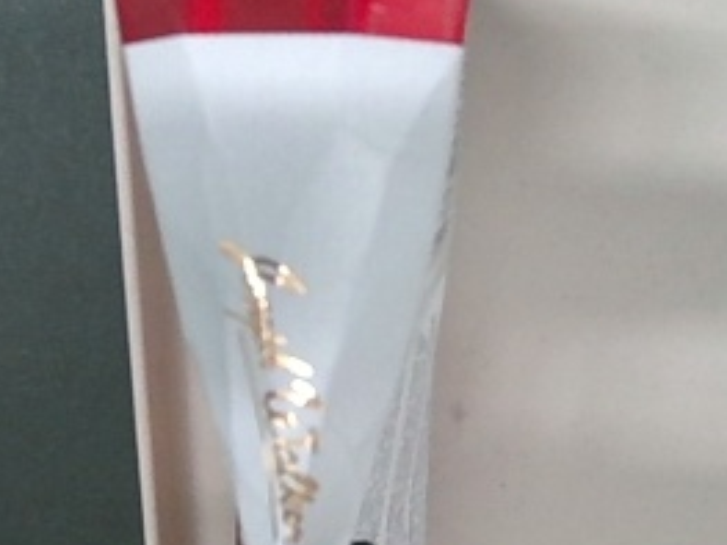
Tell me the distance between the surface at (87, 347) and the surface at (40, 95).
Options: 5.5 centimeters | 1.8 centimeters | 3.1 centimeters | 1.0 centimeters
5.5 centimeters
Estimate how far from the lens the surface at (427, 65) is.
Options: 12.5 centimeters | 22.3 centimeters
12.5 centimeters
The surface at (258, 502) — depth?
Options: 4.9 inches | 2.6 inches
4.9 inches
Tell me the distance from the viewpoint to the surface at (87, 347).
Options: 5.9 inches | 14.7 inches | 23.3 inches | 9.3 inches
9.3 inches
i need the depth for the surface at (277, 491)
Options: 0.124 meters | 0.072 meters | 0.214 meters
0.124 meters
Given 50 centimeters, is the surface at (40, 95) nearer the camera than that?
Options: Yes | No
Yes
